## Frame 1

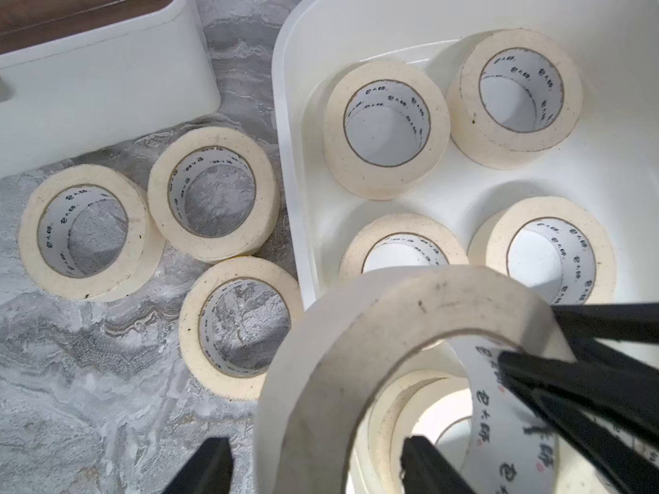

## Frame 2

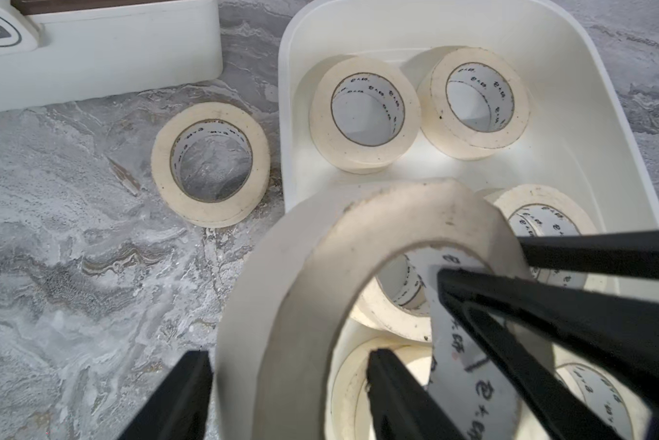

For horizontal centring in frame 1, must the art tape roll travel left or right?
left
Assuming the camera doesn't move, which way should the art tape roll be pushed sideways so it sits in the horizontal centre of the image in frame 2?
right
